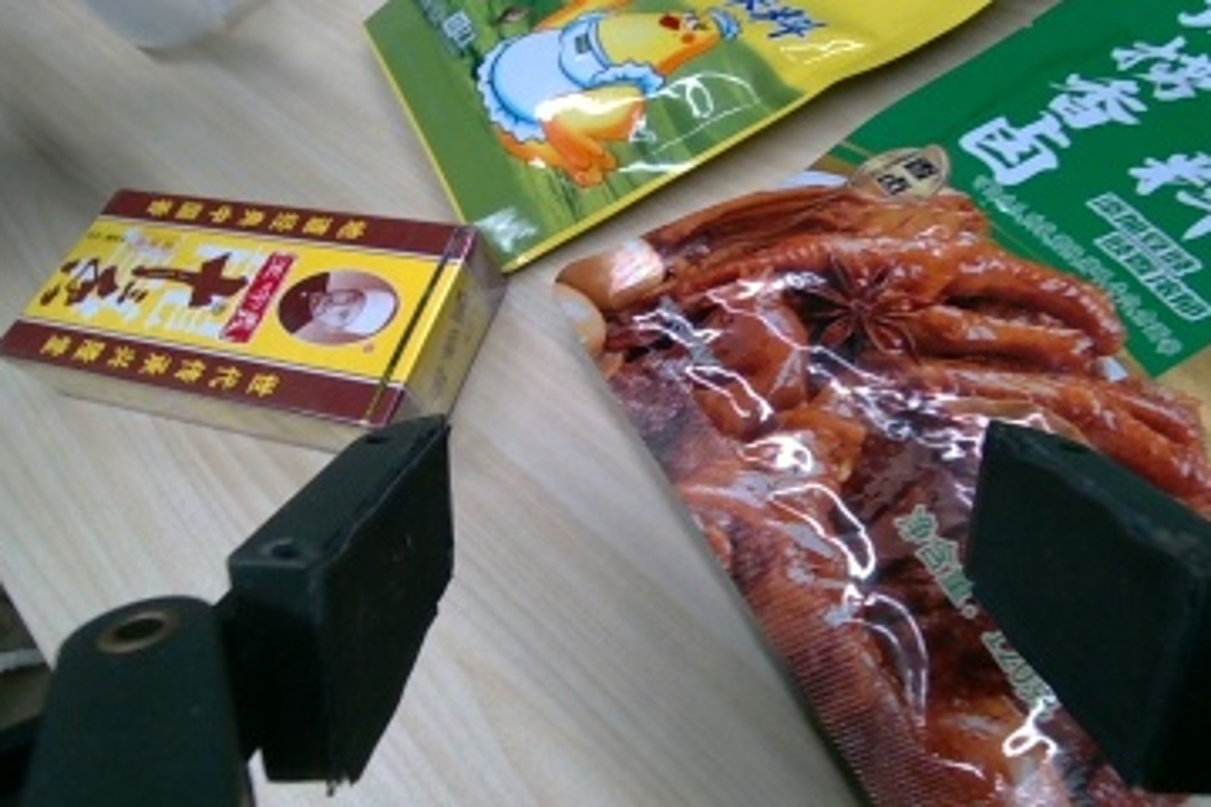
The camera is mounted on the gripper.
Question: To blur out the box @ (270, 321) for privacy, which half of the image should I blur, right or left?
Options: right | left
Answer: left

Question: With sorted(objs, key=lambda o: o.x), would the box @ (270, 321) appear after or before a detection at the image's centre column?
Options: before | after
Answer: before

